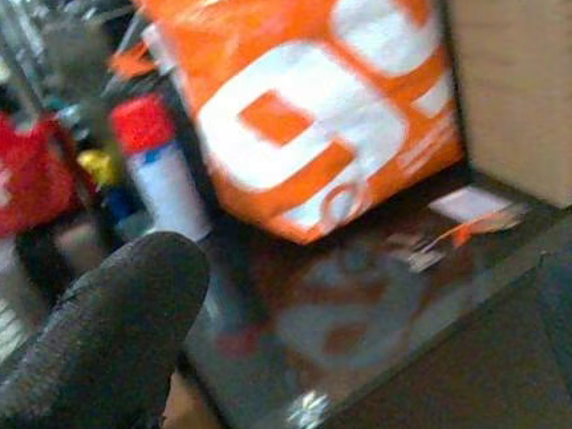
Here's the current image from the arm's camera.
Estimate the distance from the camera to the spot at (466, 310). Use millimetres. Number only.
452
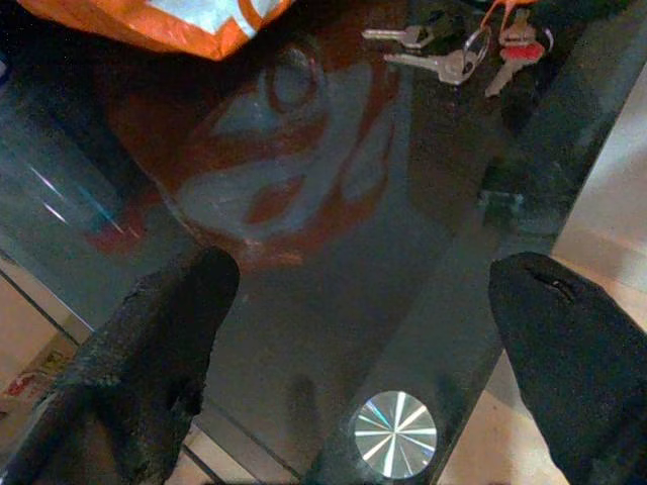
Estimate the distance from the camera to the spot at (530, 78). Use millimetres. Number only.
214
